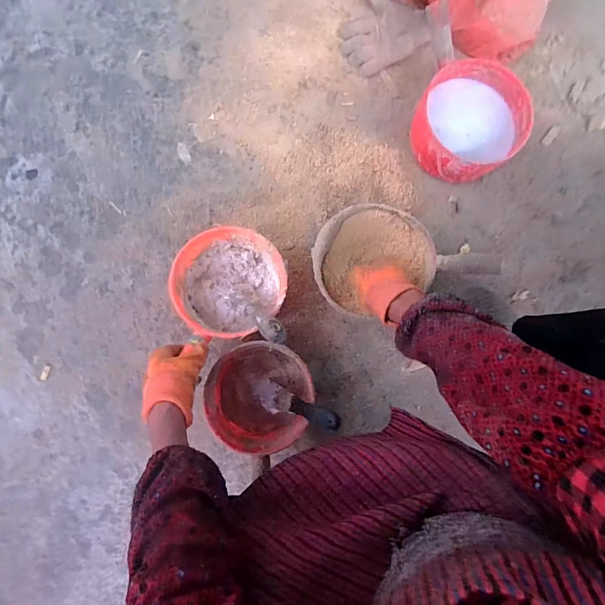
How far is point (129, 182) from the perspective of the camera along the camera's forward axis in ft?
2.42

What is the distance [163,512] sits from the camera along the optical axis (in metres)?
0.36

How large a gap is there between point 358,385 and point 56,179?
29.25 inches

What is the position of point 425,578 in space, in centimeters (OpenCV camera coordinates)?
(10.6, 23.8, 30.9)

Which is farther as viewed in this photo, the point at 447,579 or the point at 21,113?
the point at 21,113

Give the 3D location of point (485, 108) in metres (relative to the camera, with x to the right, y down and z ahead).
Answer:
(0.359, -0.381, 0.704)

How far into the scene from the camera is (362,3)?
0.82 metres

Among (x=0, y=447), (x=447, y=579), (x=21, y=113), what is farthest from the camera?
(x=21, y=113)

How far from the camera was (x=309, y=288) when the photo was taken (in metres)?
0.71

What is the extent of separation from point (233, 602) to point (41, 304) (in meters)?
0.65

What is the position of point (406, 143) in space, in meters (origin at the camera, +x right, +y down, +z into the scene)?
(0.222, -0.338, 0.761)

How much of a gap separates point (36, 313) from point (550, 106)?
115.1cm

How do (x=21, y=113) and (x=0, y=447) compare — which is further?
(x=21, y=113)

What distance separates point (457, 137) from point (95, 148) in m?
0.74

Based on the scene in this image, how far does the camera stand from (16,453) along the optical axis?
26.28 inches

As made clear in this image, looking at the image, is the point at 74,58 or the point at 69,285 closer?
the point at 69,285

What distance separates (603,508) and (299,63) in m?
0.89

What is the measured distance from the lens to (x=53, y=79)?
2.544 feet

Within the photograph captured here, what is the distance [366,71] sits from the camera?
78.2cm

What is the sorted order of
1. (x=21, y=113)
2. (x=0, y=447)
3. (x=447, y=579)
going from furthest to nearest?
(x=21, y=113)
(x=0, y=447)
(x=447, y=579)

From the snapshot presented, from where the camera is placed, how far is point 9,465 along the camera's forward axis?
0.67 m

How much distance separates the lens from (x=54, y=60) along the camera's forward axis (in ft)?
2.56

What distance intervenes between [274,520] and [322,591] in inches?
3.44
